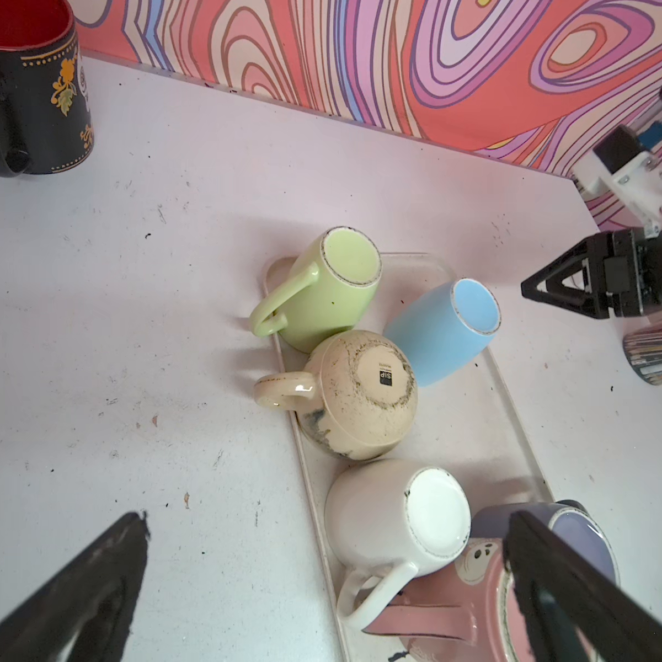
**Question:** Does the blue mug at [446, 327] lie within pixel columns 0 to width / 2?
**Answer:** no

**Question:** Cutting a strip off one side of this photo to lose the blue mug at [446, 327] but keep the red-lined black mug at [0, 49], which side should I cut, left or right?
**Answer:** right

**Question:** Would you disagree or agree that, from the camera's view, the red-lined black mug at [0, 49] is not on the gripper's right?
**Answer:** agree

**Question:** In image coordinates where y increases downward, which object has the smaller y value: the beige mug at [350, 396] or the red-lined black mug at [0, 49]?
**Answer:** the red-lined black mug

